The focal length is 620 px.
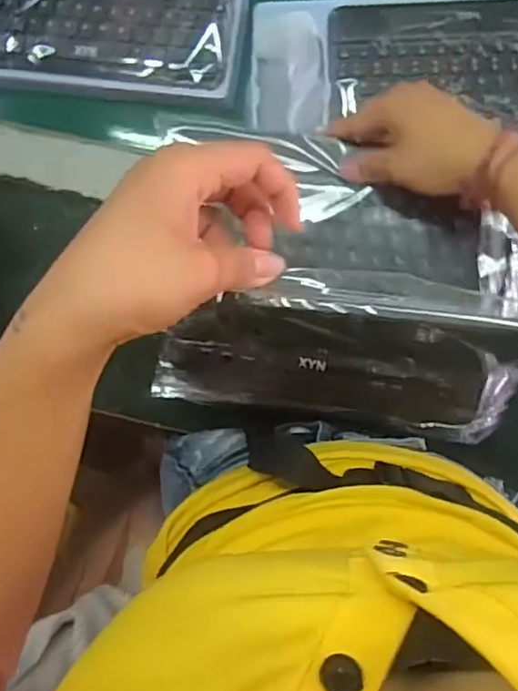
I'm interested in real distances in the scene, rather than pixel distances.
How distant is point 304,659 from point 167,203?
17.2 cm

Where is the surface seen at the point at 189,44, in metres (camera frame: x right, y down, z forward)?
(-0.063, -0.277, 0.575)

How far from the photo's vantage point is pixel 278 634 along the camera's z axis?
0.178 m

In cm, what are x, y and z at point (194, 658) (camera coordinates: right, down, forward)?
(-1.8, 8.8, 17.5)

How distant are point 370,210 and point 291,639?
13.64 inches

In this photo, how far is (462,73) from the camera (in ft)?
1.804

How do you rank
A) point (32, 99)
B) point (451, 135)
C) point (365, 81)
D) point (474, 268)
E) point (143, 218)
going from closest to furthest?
point (143, 218) → point (451, 135) → point (474, 268) → point (365, 81) → point (32, 99)

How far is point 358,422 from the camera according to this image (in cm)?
49.4

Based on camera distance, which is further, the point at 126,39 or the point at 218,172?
the point at 126,39

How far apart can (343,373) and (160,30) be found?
363 millimetres

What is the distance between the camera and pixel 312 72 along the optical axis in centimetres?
55.5

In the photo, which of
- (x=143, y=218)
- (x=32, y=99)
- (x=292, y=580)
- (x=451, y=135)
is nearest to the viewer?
(x=292, y=580)

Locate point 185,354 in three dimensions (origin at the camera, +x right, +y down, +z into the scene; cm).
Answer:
(-5.8, 0.7, 49.5)

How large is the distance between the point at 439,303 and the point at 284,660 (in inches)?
13.52

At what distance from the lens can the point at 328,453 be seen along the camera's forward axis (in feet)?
1.262

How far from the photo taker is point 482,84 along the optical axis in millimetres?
550

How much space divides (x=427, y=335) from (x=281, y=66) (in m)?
0.277

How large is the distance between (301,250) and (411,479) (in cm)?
19.5

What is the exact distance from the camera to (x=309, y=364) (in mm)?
485

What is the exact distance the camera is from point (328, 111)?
0.556 metres

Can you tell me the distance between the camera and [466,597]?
18.1cm

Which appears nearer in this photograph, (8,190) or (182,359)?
(182,359)
